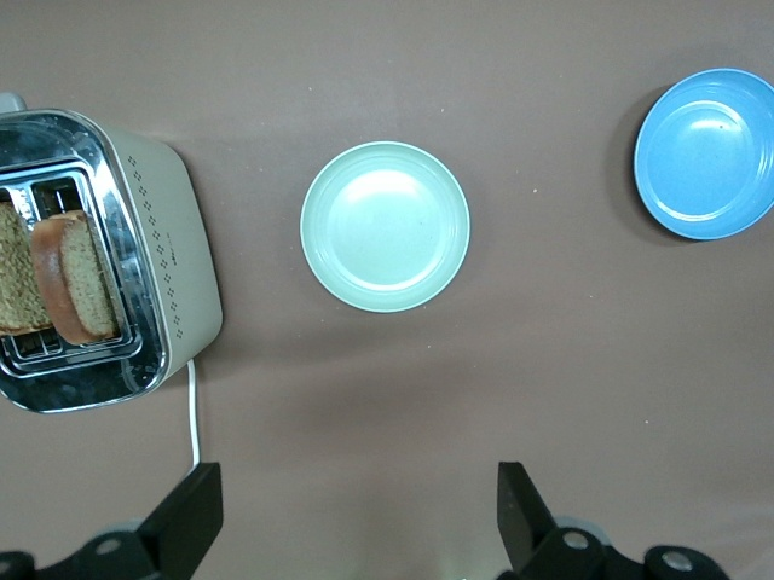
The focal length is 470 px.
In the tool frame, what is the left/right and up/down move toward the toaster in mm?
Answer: left 248 mm / up 149 mm
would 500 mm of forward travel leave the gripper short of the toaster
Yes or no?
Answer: no
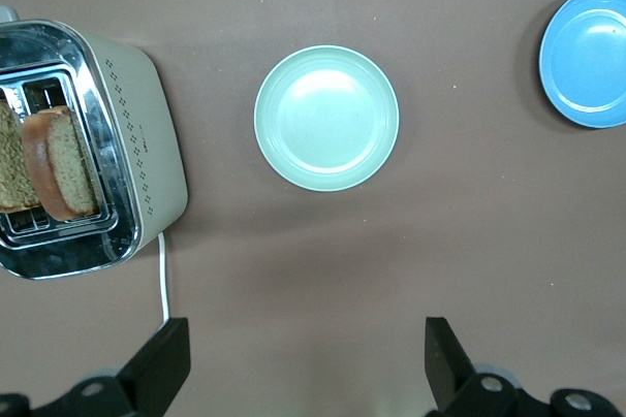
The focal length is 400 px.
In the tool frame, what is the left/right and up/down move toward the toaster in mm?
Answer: left 249 mm / up 146 mm
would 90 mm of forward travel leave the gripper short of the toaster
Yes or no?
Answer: yes
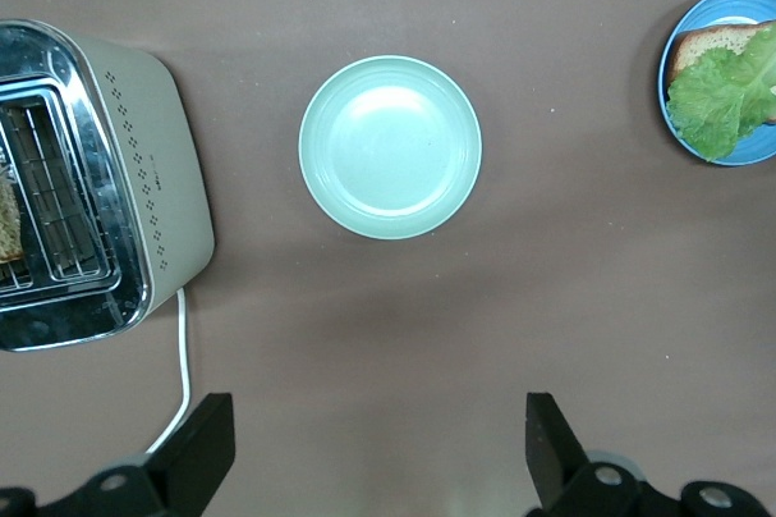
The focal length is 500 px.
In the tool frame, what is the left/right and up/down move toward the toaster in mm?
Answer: left 225 mm / up 77 mm
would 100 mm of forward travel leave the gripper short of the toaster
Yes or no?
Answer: yes
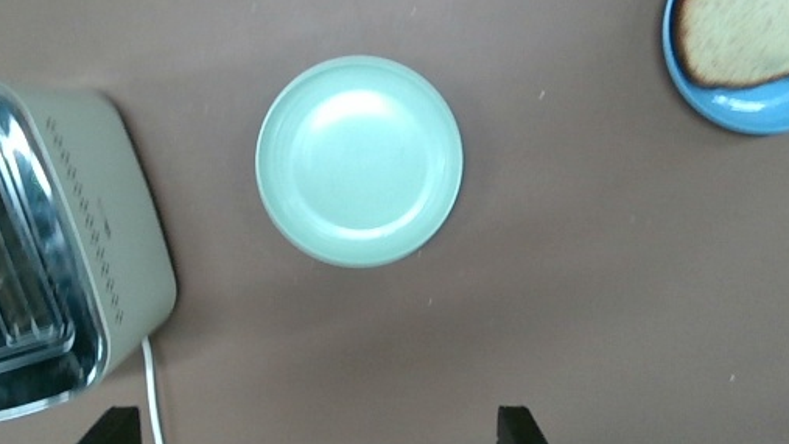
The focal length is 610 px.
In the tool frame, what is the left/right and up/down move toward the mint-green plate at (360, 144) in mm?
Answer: right 10 mm / up 70 mm
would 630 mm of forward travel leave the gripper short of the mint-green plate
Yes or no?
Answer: no
